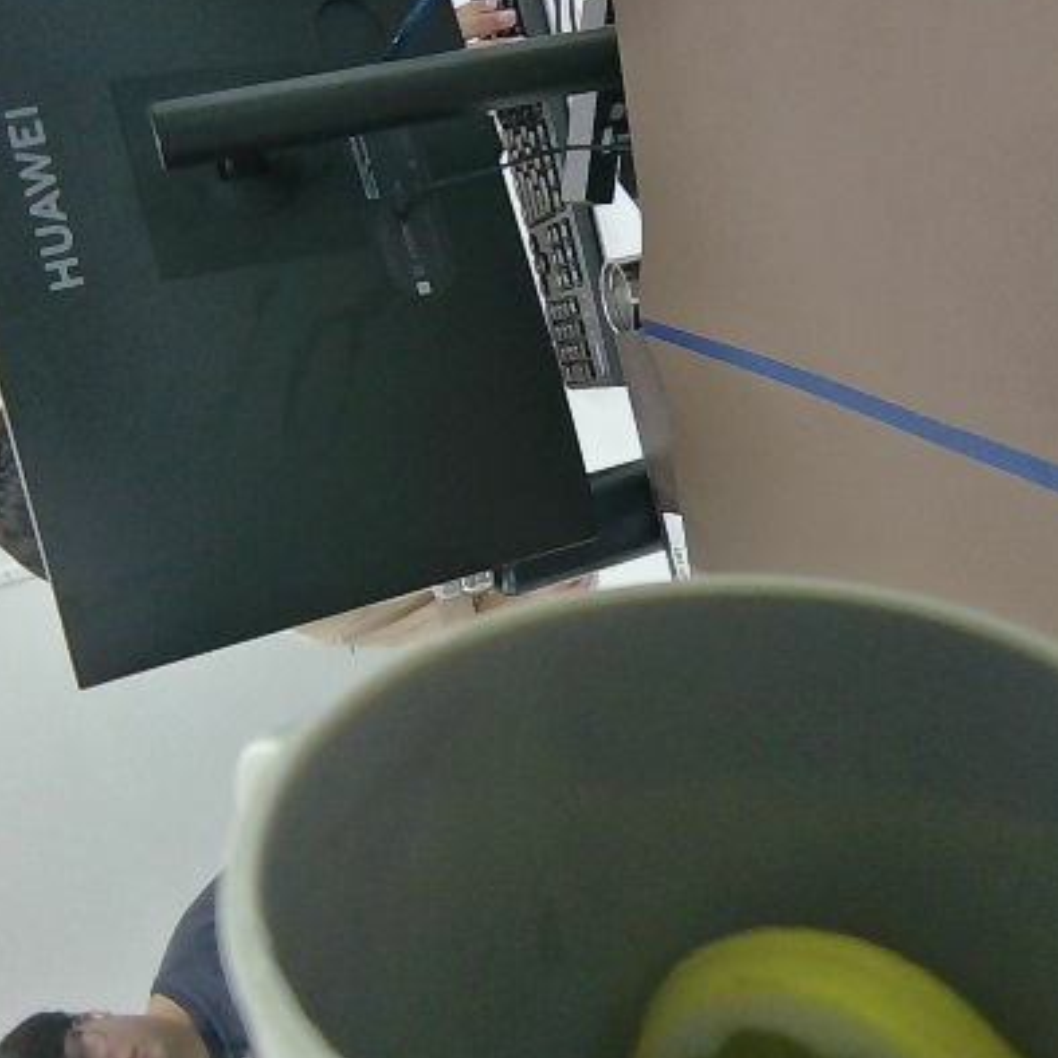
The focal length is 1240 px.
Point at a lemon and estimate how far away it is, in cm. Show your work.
Location: (839, 1043)
Endpoints: (643, 1025), (992, 1025)
Apparent span = 992 - 643 = 349 px
Real span ≈ 4.1 cm
Depth = focal length × real span / apparent span = 1240 × 4.1 / 349 = 14.6 cm
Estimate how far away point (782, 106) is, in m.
0.518
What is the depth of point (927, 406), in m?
0.479
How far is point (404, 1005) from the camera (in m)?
0.136
